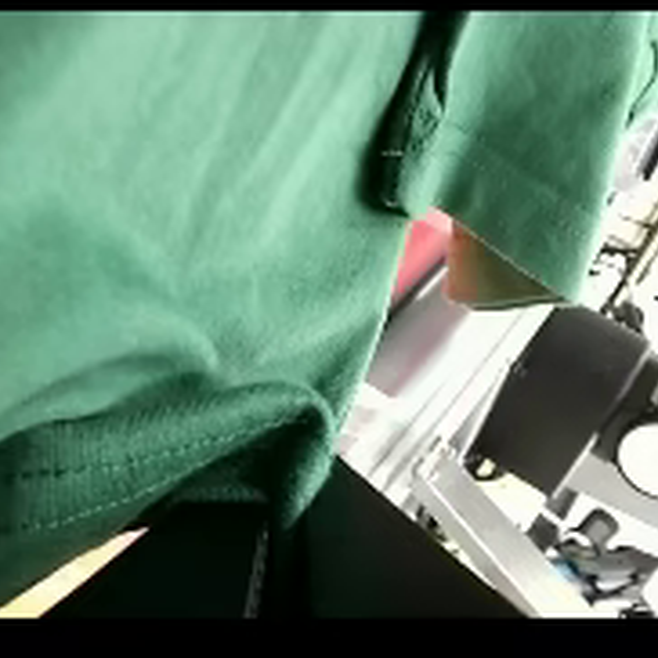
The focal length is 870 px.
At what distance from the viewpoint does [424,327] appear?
422 millimetres

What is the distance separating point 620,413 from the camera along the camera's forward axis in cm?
58.9

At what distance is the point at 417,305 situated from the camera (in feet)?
1.344

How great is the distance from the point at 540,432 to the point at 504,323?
92 millimetres

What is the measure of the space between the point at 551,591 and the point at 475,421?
0.573 feet

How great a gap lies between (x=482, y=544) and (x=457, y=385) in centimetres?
11.1

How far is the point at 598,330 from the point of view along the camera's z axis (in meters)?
0.608

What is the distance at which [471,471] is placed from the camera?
687mm

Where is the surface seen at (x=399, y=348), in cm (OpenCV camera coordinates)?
(3.3, 0.9, 40.7)

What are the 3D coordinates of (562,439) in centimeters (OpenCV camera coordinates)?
(16.0, 7.6, 60.7)

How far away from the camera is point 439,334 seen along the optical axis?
442 mm

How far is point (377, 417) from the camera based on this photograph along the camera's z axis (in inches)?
16.94

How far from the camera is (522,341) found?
586mm

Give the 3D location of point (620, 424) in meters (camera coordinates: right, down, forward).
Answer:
(0.193, 0.064, 0.588)

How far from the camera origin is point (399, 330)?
402mm
